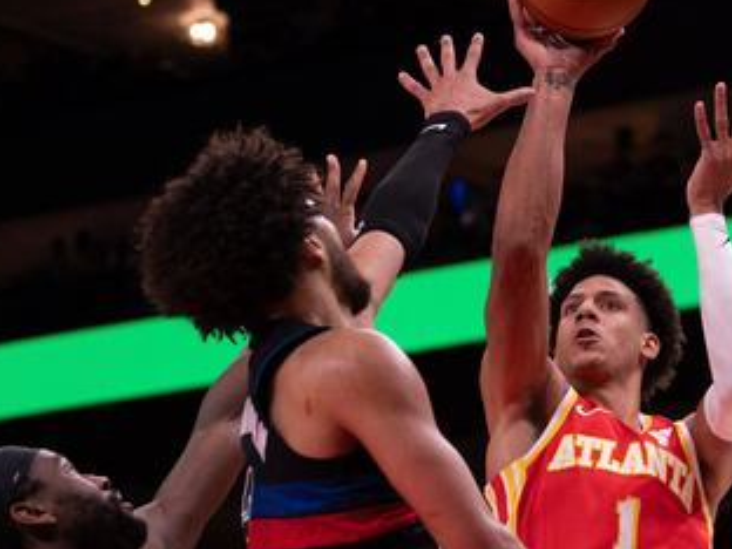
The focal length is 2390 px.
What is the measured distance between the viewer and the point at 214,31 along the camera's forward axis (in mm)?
21912

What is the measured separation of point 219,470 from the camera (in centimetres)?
482

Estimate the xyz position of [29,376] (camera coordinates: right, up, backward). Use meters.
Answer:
(-2.23, -0.67, -15.69)

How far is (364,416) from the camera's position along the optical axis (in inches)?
137

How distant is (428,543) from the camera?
3670 mm

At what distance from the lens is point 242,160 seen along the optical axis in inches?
146

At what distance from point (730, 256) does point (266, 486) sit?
1625mm

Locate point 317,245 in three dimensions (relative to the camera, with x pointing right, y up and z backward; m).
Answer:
(-0.07, 0.05, -3.71)

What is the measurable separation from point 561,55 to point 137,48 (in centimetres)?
1887

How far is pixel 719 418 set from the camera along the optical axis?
4880 millimetres

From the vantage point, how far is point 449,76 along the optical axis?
15.6 feet

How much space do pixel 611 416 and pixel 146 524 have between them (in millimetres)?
1053

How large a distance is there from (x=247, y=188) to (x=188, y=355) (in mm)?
11619

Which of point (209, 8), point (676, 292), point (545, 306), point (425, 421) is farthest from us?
point (209, 8)

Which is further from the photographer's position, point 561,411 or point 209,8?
point 209,8

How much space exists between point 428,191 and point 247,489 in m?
0.93

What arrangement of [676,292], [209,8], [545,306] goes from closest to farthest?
[545,306] → [676,292] → [209,8]

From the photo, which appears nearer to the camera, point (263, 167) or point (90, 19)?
point (263, 167)

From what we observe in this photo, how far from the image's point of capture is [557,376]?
4913mm

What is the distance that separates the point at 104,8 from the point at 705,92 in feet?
25.7

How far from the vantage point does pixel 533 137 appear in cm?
456

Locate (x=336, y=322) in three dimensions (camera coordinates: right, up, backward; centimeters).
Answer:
(-5, -7, -372)

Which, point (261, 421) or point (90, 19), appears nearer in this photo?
point (261, 421)
